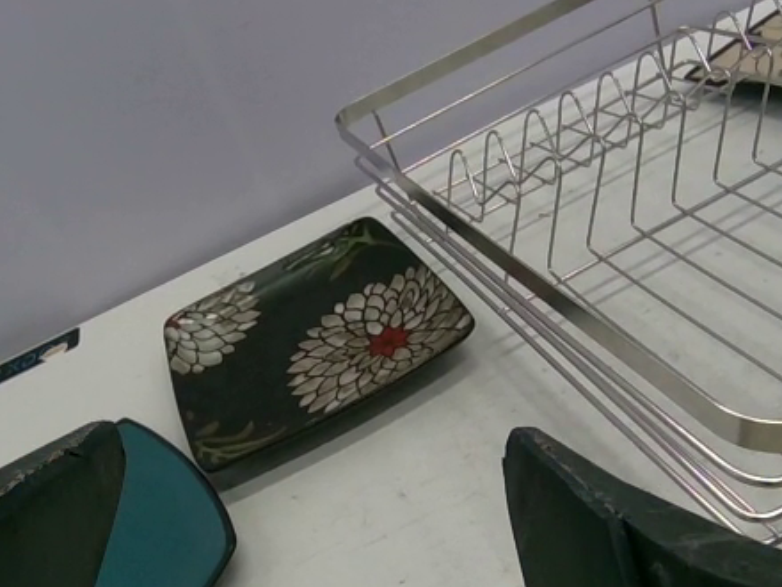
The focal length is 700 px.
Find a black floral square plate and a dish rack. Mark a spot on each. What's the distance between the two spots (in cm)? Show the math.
Black floral square plate: pixel (315, 333), depth ≈ 50.1 cm
Dish rack: pixel (686, 221), depth ≈ 46.0 cm
Difference in the image plane ≈ 25.8 cm
Depth difference = 50.1 - 46.0 = 4.1 cm
Straight-line distance = sqrt(difference in the image plane^2 + depth difference^2) = sqrt(25.8^2 + 4.1^2) = 26.1 cm
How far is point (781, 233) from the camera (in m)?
0.42
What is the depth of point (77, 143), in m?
0.58
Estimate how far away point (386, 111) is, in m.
0.63
